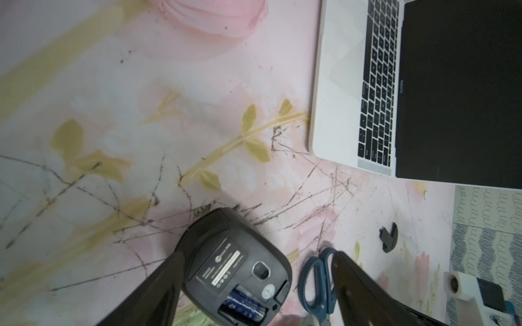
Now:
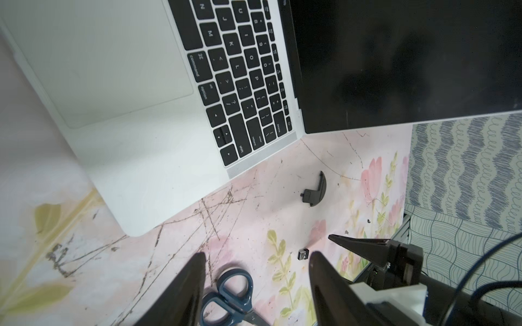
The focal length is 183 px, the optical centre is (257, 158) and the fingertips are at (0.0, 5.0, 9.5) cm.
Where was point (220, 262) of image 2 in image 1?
[326, 234]
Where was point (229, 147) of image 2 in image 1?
[362, 145]
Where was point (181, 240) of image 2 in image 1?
[318, 188]
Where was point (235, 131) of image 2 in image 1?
[367, 138]
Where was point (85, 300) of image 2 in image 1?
[268, 176]
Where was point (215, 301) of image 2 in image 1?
[313, 271]
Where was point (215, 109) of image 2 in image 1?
[363, 117]
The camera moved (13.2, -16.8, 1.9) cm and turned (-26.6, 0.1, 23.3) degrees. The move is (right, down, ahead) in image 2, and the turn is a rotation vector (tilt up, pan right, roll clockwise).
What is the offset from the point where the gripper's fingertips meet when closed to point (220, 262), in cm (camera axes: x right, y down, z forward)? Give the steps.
Match in image 1: (326, 234)
Lens distortion: small
Corrected for the turn = (326, 234) rotated by (26.6, -0.1, -23.3) degrees = (329, 116)
Disparity in y = 116 - 262 = -146 px
Pixels from centre = 116 - 158 = -42 px
Depth = (focal length * move down - pixels from centre * move ahead) / disparity = (183 * (-16.8) - (-42) * 1.9) / (-146) = (-3074.4 - (-79.8)) / (-146) = -2994.6 / (-146) = 20.5 cm
Right of the camera ≈ -4.2 cm
Down from the camera ≈ 10.8 cm
Offset = (right, down, depth) - fingertips = (-4.2, 10.8, 20.5) - (0.0, 5.0, 9.5) = (-4.2, 5.8, 11.0) cm
Is that point where the fingertips would close? no
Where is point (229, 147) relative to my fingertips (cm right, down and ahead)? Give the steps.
Match in image 1: (362, 145)
Lens distortion: small
Corrected for the turn = (362, 145) rotated by (26.6, -0.1, -23.3) degrees = (349, -2)
Disparity in y = -2 - 147 = -149 px
Pixels from centre = -2 - 158 = -160 px
Depth = (focal length * move down - pixels from centre * move ahead) / disparity = (183 * (-16.8) - (-160) * 1.9) / (-149) = (-3074.4 - (-304)) / (-149) = -2770.4 / (-149) = 18.6 cm
Right of the camera = (x - centre x) * depth / focal length = (229 - 257) * 18.6 / 183 = -2.8 cm
Down from the camera = (y - centre y) * depth / focal length = (147 - 158) * 18.6 / 183 = -1.1 cm
Offset = (right, down, depth) - fingertips = (-2.8, -1.1, 18.6) - (0.0, 5.0, 9.5) = (-2.8, -6.1, 9.1) cm
Is that point where the fingertips would close? no
